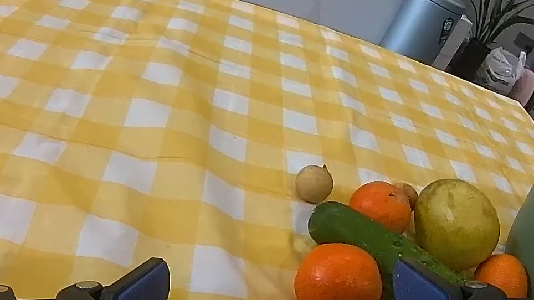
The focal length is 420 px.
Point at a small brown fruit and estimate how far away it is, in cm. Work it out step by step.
Position in the image: (314, 185)
Edge pixels: (294, 184), (333, 184)
Apparent size = 333 - 294 = 39 px
Physical size ~ 2.9 cm
Distance from the camera = focal length * physical size / apparent size = 420 * 2.9 / 39 = 31.2 cm
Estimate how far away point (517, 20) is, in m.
1.762
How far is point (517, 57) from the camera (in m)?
1.984
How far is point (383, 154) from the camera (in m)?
0.410
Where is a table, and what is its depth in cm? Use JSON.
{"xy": [68, 84], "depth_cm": 28.5}
